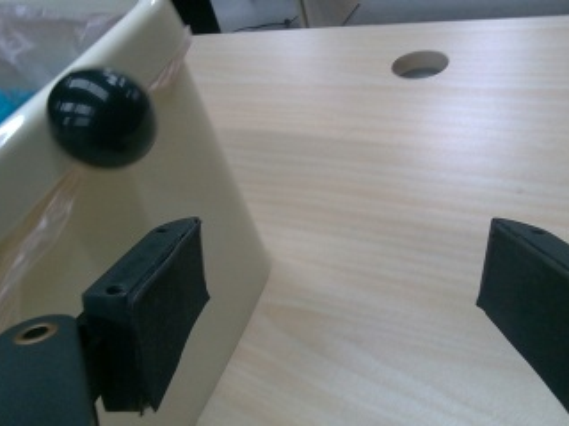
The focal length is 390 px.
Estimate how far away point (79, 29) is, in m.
0.16
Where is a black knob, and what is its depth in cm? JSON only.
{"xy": [98, 116], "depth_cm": 9.6}
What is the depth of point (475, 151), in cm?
26.0
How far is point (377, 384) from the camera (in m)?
0.18
